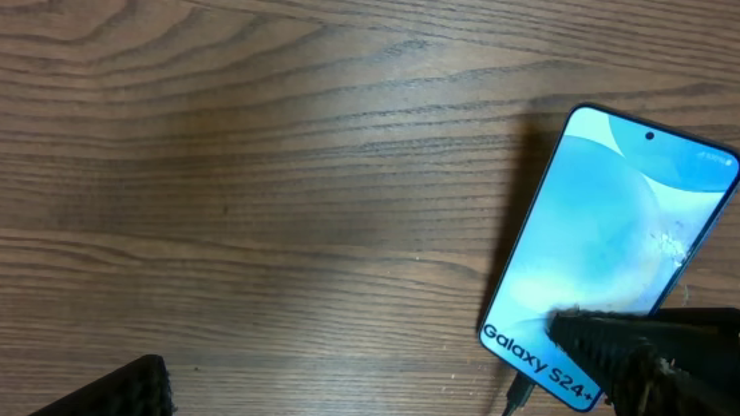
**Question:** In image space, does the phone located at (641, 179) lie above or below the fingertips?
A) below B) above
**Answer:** B

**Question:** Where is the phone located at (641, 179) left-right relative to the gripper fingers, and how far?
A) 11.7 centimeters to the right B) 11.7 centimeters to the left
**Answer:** A

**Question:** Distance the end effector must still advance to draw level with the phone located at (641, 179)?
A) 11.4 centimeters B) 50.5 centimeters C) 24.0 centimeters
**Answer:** A

